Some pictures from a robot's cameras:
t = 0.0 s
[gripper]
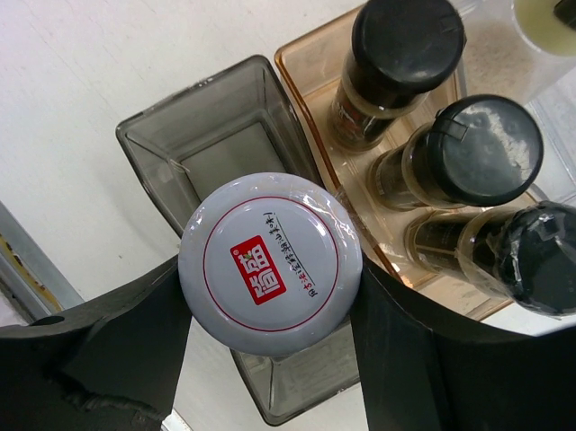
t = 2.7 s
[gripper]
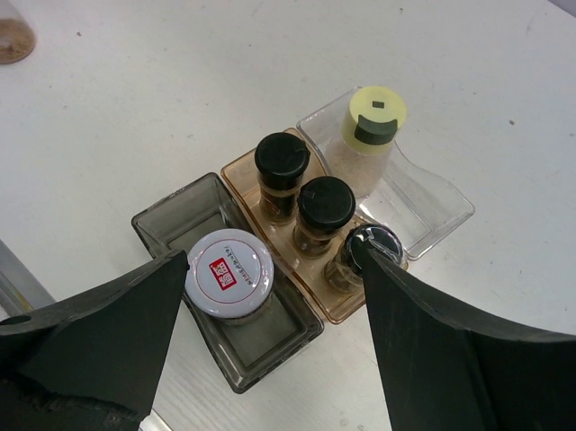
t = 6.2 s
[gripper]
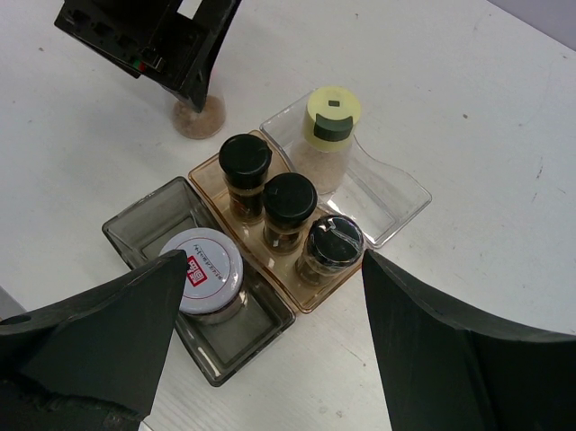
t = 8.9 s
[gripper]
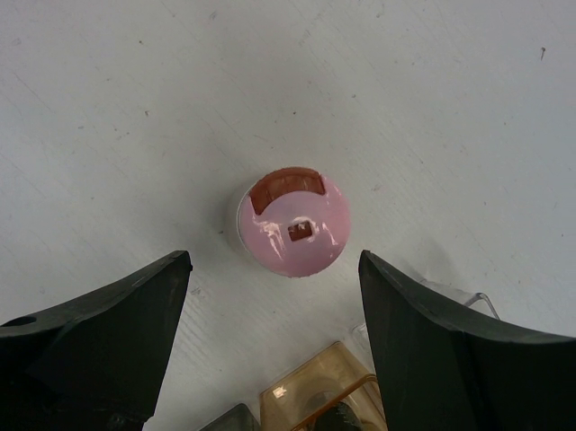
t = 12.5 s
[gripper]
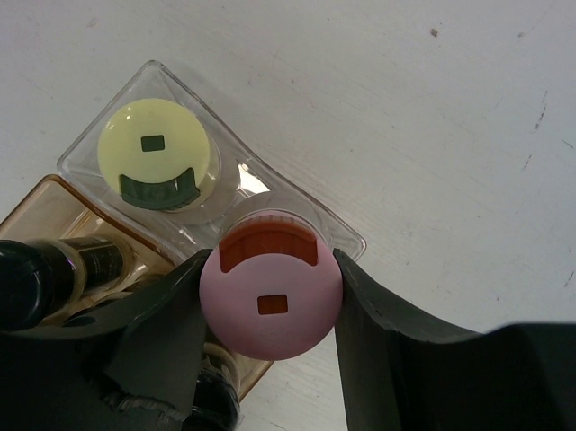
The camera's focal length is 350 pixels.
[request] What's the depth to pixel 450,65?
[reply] About 27 centimetres
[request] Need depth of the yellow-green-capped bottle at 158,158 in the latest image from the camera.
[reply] About 15 centimetres
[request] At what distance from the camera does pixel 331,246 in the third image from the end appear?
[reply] About 25 centimetres
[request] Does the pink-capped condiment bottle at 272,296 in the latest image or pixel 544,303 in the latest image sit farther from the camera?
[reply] Pixel 544,303 in the latest image
